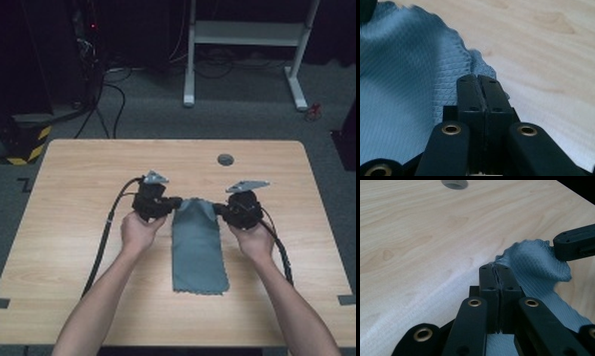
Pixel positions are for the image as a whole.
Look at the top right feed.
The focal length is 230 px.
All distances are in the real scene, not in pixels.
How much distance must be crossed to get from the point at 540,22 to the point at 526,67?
5.4cm

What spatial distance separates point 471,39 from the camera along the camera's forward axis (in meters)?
0.209

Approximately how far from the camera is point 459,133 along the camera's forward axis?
2.67 inches

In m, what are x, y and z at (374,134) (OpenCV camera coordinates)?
(-0.069, 0.031, 0.146)

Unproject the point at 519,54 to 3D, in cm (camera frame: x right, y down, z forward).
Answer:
(3.5, -2.9, 19.9)

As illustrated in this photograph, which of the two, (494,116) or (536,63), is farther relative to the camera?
(536,63)

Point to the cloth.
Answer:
[408, 56]

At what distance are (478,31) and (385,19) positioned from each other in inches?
4.04

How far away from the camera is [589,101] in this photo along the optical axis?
17.4cm

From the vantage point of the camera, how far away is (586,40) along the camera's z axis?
204 mm

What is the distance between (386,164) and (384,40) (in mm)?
91

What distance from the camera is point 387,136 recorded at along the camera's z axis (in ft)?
0.468

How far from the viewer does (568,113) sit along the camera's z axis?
0.556 ft

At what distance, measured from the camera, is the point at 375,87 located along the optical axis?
6.59 inches

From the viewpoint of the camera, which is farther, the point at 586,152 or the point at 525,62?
the point at 525,62

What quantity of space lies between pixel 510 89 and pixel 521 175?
121mm

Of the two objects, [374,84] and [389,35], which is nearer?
[389,35]

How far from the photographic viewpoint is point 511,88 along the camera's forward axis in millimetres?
181
